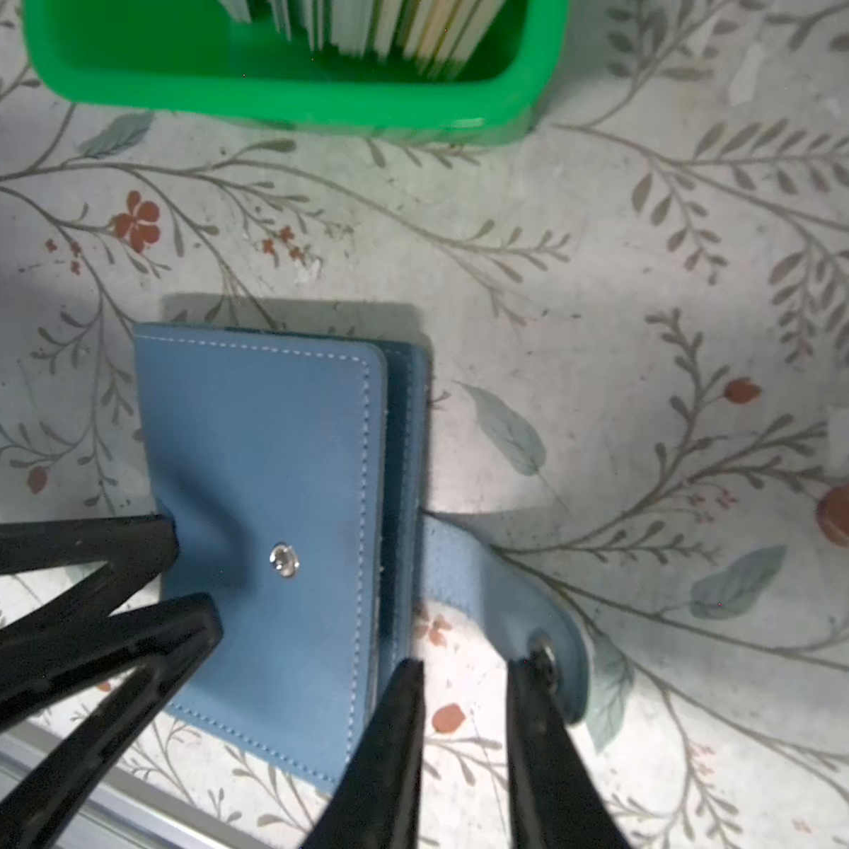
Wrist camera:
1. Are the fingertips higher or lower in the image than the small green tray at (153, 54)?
lower
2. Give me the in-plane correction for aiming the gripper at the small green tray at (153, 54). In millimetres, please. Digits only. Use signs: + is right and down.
[-64, -106]
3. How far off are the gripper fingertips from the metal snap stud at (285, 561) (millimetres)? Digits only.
52
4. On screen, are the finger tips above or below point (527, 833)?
above
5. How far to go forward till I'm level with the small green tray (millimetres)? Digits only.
60
